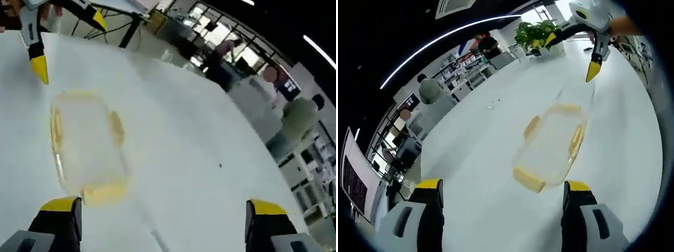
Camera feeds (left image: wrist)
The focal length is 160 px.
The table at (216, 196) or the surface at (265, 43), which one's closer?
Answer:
the table at (216, 196)
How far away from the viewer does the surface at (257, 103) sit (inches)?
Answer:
47 in
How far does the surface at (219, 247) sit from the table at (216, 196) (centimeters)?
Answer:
11 cm
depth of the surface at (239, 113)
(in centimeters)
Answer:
91 cm
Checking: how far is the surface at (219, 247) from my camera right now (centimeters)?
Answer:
23 cm
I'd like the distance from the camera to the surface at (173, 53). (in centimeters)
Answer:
436 cm
